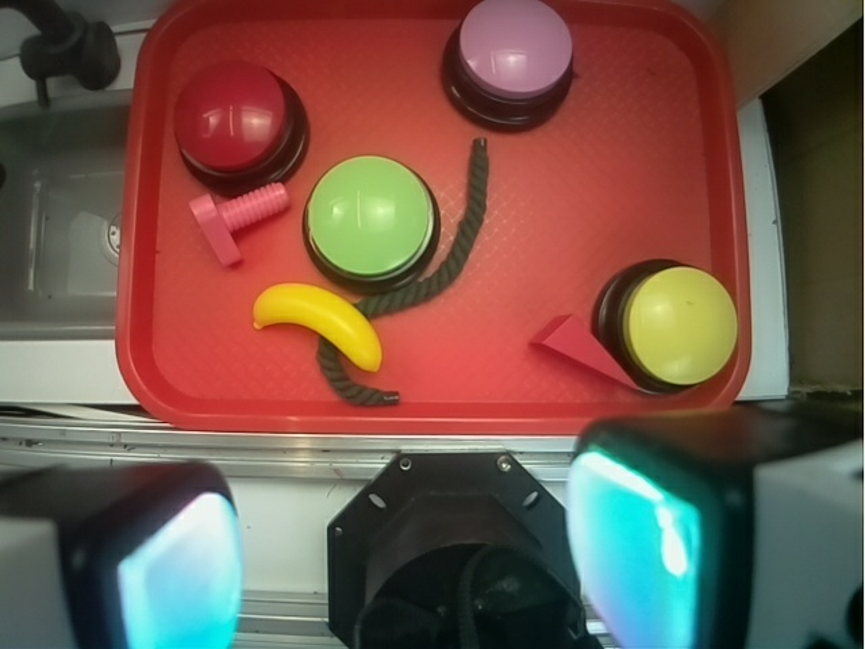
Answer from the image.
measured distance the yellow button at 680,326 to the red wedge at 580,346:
0.057 m.
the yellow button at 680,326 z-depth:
0.253 m.
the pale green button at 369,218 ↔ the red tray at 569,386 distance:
0.162 m.
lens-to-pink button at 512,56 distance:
0.261 m.
